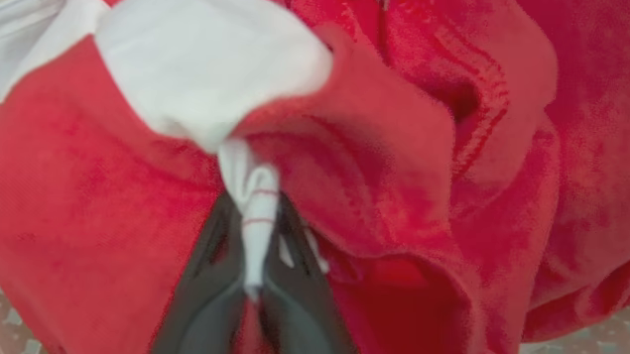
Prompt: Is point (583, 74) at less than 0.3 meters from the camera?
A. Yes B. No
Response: A. Yes

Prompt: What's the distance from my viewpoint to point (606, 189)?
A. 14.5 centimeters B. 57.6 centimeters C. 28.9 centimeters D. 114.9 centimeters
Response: A. 14.5 centimeters

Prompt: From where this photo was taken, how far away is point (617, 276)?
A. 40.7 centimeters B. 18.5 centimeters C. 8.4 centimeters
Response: B. 18.5 centimeters

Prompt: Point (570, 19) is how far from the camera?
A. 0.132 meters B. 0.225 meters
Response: A. 0.132 meters

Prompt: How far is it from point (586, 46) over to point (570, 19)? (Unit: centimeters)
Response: 0.8 centimeters.

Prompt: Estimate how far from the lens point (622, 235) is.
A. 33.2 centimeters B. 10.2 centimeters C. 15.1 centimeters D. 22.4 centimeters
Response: C. 15.1 centimeters

